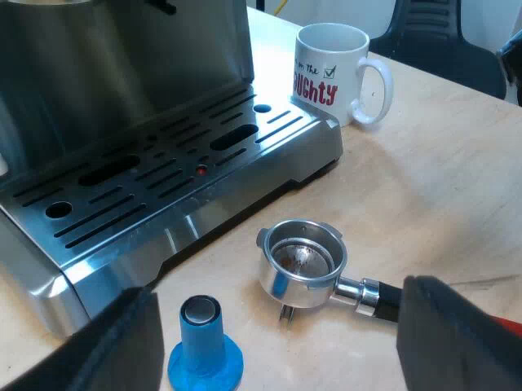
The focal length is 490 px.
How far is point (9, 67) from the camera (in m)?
0.360
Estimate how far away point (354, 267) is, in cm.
42.0
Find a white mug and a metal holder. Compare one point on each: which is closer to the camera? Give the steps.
White mug: pixel (334, 72), depth ≈ 53.4 cm
Metal holder: pixel (303, 262), depth ≈ 36.1 cm
Compare the depths: 36.1 < 53.4
Closer: metal holder
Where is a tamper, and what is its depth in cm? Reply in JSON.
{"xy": [203, 342], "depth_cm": 29.7}
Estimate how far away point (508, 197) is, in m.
0.497
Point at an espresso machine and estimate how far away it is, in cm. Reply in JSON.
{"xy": [163, 155], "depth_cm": 43.8}
